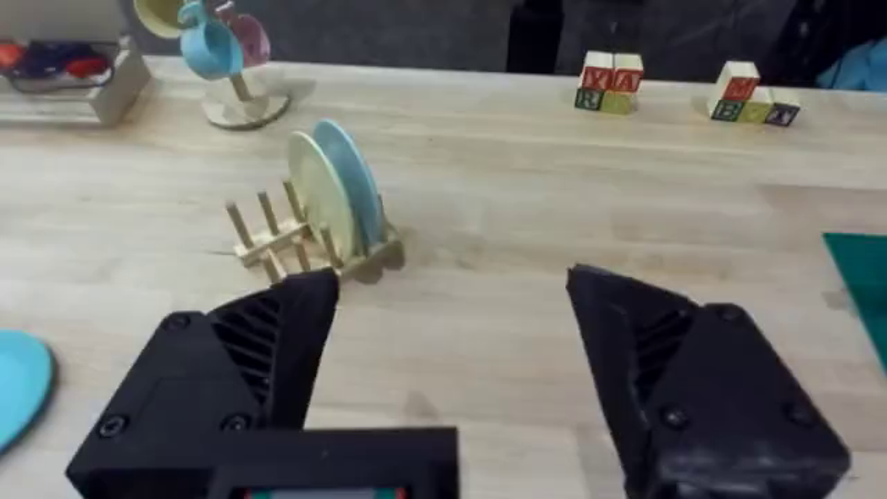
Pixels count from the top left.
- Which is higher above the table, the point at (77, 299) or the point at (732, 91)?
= point at (732, 91)
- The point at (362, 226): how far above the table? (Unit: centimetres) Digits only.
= 5.9
